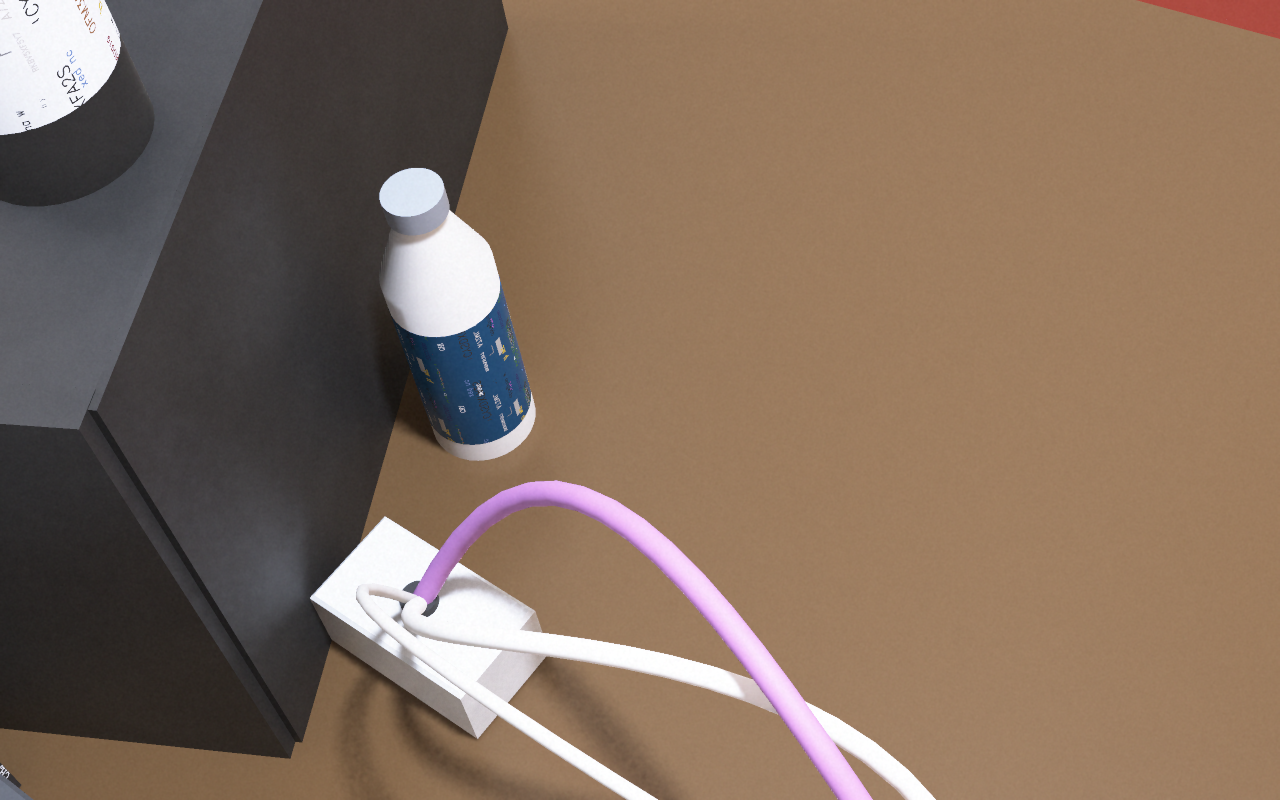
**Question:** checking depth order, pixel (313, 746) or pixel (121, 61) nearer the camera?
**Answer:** Pixel (121, 61)

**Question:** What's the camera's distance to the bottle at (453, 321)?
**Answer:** 85.4 centimeters

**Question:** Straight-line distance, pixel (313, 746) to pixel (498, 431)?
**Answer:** 18.5 centimeters

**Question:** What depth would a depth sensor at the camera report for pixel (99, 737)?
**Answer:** 87.5 centimeters

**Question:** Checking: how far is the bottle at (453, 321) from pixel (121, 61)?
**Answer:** 21.7 centimeters

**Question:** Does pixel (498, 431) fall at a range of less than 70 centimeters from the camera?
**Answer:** No

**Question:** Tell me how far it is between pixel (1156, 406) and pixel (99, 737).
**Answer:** 55.3 centimeters

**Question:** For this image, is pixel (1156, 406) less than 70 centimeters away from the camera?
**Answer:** No

